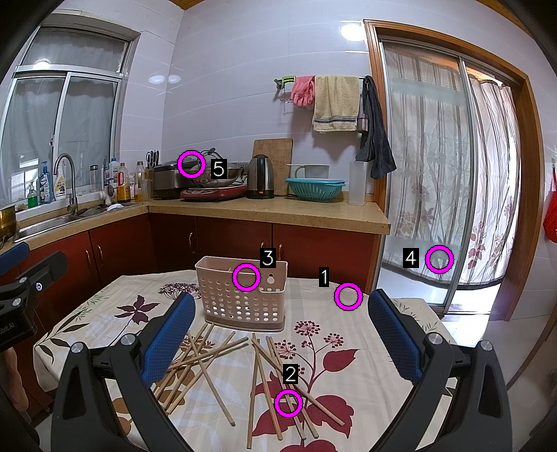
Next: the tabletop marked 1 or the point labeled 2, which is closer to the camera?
The point labeled 2.
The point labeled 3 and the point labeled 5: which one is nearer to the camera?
The point labeled 3.
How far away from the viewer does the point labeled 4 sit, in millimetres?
1223 millimeters.
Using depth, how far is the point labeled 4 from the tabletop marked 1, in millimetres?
1156 millimeters.
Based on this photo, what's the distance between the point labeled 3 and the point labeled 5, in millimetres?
1042 millimeters.
